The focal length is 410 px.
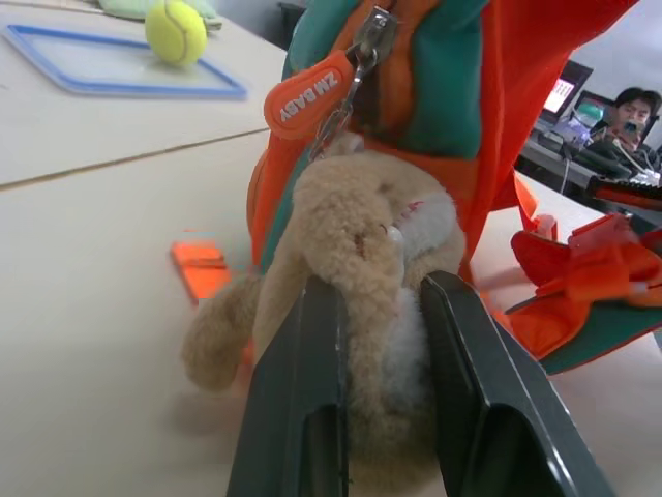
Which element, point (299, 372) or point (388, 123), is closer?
point (299, 372)

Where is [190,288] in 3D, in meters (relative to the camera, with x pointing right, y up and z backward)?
(-0.064, -0.018, -0.186)

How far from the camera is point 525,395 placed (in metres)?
0.06

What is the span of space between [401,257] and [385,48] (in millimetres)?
56

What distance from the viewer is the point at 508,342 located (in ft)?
0.23

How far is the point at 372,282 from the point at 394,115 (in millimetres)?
57

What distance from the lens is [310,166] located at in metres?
0.10

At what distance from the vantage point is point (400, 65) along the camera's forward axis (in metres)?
0.11

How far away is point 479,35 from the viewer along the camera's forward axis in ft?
0.34

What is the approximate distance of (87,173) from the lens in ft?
0.74

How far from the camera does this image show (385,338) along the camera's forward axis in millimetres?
76

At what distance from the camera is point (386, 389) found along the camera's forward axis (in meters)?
0.07

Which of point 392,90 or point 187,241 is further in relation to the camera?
point 187,241

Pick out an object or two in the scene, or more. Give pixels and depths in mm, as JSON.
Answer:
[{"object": "tan plush animal", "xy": [357, 258], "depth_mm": 82}, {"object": "rubbery orange zipper tag", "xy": [310, 97], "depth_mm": 102}]

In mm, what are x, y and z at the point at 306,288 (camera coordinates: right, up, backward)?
(-5, -8, -82)

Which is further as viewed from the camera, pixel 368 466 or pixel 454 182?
pixel 454 182

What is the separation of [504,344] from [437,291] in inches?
0.71

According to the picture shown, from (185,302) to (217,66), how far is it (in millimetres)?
359
